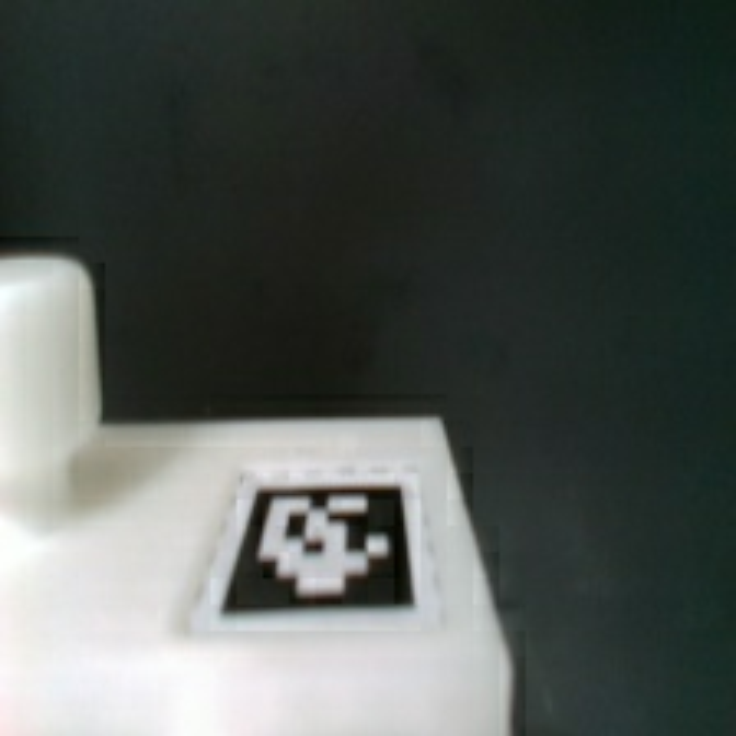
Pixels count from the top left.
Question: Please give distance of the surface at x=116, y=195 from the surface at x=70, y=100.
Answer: 1.6 centimetres

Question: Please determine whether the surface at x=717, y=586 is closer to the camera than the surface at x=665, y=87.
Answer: no

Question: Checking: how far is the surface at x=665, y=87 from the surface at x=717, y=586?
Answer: 7.9 centimetres

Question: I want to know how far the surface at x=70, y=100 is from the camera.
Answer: 12.5 centimetres

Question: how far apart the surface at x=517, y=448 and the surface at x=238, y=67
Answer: 8.9 centimetres

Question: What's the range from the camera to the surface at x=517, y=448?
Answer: 13.8 centimetres

